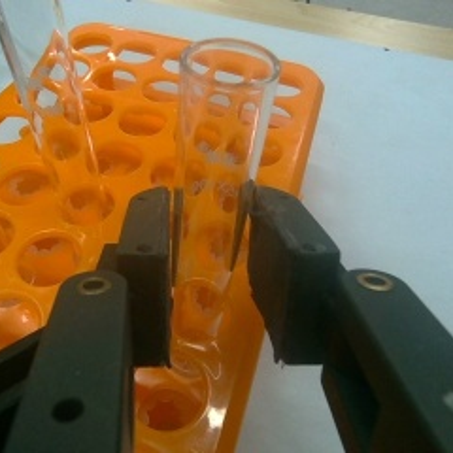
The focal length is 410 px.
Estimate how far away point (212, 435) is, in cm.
9.0
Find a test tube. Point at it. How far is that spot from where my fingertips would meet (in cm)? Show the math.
Where the fingertips would meet: pixel (213, 250), depth ≈ 11.2 cm
Test tube: pixel (229, 67), depth ≈ 7.7 cm
Forward = object depth − fingertip depth = 7.7 − 11.2 = -3.5 cm
Right of the fingertips ≈ 0.0 cm
Down from the fingertips ≈ -3.6 cm
Distance = √(forward² + right² + down²) = √((-3.5)² + 0.0² + (-3.6)²) = 5.0 cm
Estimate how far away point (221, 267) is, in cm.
9.3
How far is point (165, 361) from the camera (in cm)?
8.0
